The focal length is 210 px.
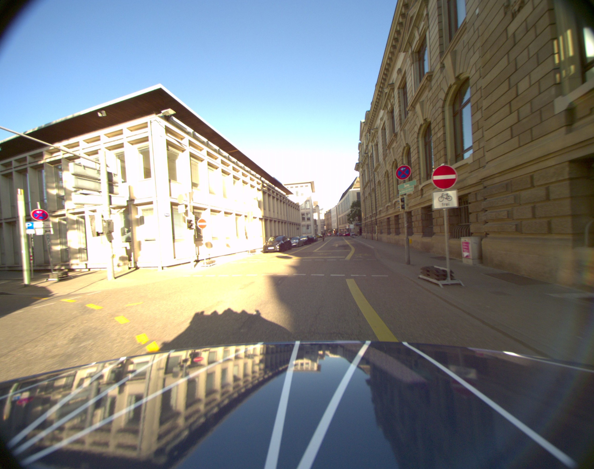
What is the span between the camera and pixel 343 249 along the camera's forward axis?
62.0 ft

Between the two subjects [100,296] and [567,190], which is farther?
[100,296]

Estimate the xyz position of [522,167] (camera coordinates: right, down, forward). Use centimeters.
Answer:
(570, -177, 529)

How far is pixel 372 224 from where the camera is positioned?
31.5 m

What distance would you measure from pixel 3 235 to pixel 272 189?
84.3 feet

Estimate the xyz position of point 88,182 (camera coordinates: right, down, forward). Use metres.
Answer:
(-9.26, -2.38, 9.21)

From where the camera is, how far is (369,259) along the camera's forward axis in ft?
39.6

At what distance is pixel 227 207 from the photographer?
753 inches

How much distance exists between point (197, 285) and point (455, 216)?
11558 millimetres

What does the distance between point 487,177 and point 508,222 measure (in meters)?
1.61

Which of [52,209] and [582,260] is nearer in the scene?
[582,260]

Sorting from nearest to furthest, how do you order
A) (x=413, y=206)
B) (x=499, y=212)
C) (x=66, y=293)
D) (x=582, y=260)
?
(x=582, y=260) → (x=499, y=212) → (x=66, y=293) → (x=413, y=206)

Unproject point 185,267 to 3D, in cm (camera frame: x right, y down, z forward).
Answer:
(-699, 190, 1293)

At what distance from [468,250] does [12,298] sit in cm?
1777

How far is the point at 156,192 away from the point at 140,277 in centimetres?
471

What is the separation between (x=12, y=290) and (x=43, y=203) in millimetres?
9885

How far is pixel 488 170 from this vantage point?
263 inches

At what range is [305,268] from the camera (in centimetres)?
975

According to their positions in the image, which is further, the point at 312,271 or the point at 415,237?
the point at 415,237

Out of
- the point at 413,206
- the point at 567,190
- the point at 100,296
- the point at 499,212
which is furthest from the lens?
the point at 413,206

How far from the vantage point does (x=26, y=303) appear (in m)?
7.20

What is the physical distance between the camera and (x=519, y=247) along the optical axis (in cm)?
558

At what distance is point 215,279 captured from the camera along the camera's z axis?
29.2ft
